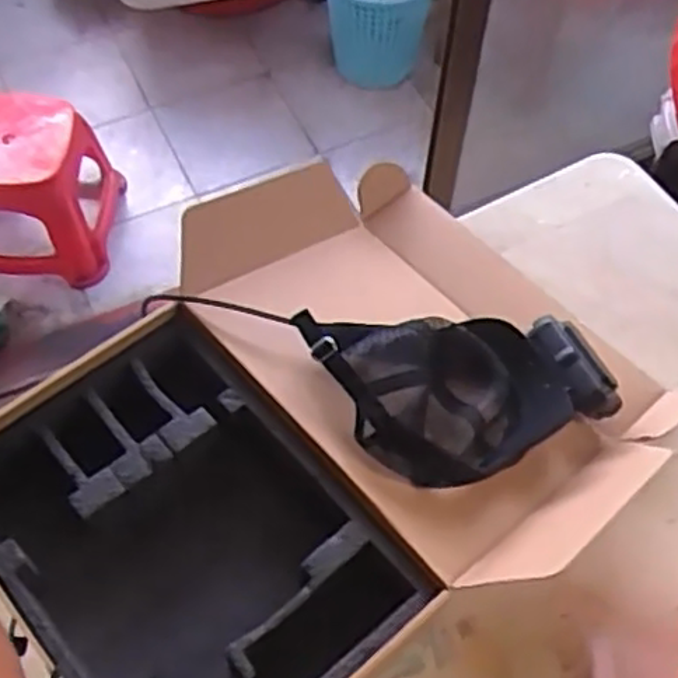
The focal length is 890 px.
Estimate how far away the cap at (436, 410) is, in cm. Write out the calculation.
Edge pixels: (329, 373), (617, 383)
Physical size: about 26.5 cm
Size in pixels = sqrt((617 - 329)^2 + (383 - 373)^2) = 288 px
Distance = focal length * physical size / size in pixels = 890 * 26.5 / 288 = 81.9 cm
